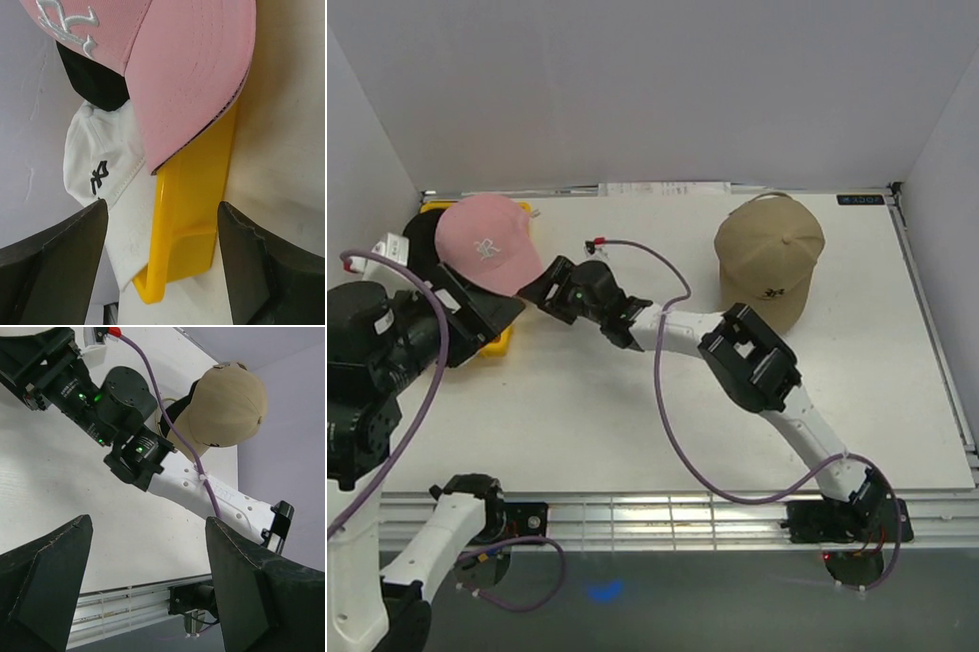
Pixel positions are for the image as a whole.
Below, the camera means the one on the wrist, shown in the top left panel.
[request] Depth estimate for the pink cap near x=192, y=72, please. Give it in inches. No need to be exact.
[reply] 6 in
[request] So is the pink cap near x=192, y=72 left of the fingers, or right of them?
[reply] Right
